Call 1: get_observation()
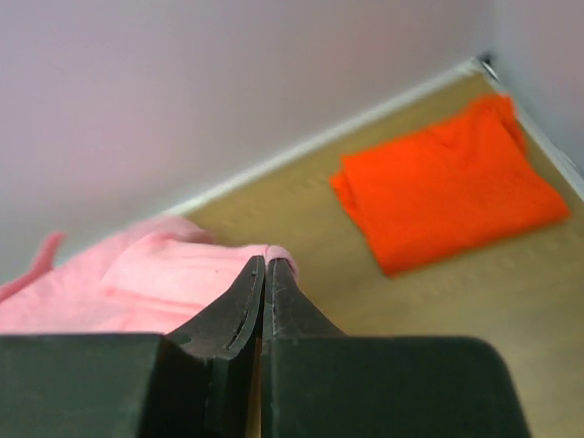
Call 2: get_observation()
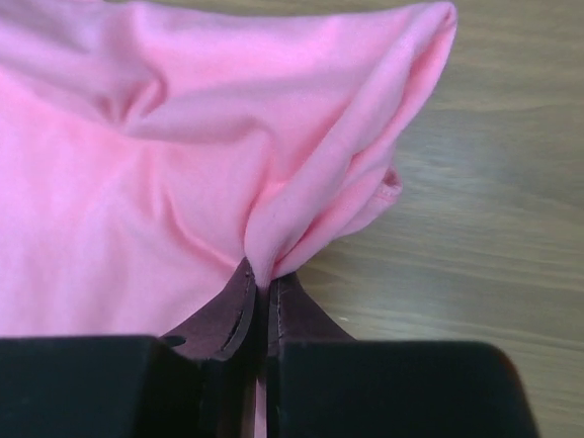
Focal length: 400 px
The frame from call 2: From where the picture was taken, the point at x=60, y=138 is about 17.7 centimeters away.
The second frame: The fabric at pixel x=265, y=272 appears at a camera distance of 12.2 centimeters.
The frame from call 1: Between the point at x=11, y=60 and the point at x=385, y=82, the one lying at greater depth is the point at x=385, y=82.
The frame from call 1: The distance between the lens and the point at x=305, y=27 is 51.1 centimeters.
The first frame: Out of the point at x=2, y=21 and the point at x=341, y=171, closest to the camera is the point at x=2, y=21.
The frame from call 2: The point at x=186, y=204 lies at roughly 17.5 centimeters from the camera.
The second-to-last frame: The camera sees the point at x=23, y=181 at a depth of 59.5 centimeters.
